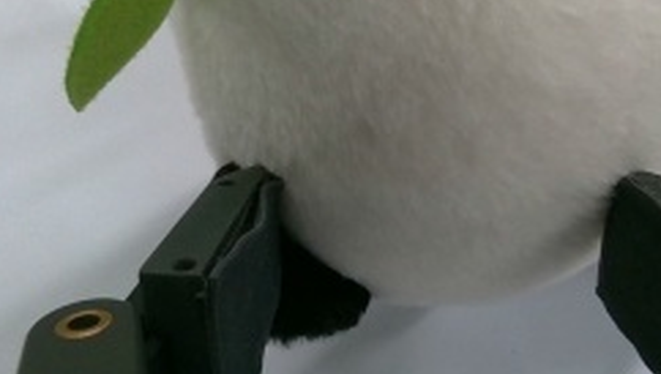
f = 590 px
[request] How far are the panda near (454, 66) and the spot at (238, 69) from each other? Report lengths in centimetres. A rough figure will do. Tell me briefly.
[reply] About 3 cm apart.
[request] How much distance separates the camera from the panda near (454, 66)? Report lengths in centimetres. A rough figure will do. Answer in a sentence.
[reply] The panda near (454, 66) sits about 8 cm away.
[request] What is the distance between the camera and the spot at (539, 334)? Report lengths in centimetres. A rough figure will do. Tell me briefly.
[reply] Roughly 16 cm.
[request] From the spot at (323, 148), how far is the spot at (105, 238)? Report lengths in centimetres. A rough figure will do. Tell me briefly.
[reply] 10 cm or so.
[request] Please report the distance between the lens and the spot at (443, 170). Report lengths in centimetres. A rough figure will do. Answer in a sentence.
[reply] I'd estimate 9 cm.
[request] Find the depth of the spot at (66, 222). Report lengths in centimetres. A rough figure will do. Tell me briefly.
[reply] 17 cm from the camera.
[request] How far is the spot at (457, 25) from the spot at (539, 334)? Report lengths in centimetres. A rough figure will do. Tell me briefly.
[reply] Close to 11 cm.
